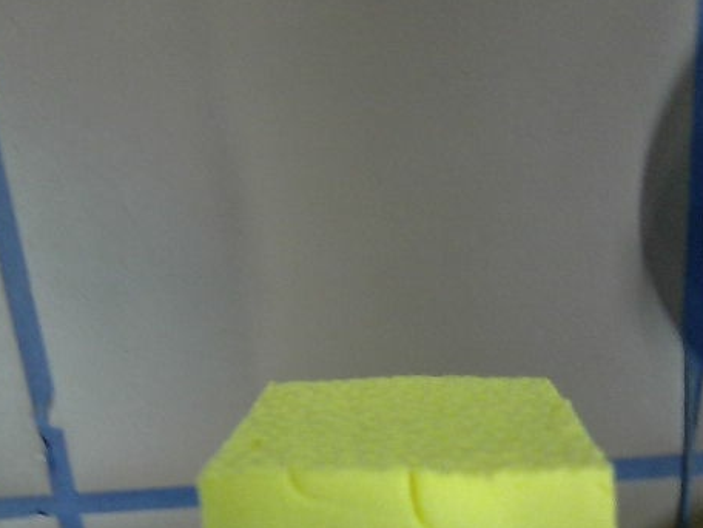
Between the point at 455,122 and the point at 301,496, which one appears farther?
the point at 455,122

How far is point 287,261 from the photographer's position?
10.01 inches

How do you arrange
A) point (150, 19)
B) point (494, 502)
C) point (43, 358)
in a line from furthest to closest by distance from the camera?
point (43, 358), point (150, 19), point (494, 502)

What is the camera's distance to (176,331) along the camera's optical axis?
0.26m

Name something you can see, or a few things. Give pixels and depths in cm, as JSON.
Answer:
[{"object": "yellow foam block", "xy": [410, 525], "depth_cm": 9.4}]

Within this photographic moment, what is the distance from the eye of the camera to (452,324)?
25.7 cm

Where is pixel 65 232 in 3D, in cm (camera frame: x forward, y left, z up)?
(25.6, 10.2, 1.1)

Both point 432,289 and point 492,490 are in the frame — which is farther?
point 432,289

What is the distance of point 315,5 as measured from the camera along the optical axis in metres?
0.23

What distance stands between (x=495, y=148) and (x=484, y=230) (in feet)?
0.09

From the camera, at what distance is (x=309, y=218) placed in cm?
25.0

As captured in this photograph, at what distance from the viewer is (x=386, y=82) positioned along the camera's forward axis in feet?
0.78

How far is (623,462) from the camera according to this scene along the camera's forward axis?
269 mm

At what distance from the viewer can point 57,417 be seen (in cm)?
27.6

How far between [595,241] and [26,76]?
20.1cm

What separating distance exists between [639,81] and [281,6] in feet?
0.39

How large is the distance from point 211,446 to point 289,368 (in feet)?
0.15

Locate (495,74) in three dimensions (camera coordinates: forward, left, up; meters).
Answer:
(0.235, -0.047, 0.061)
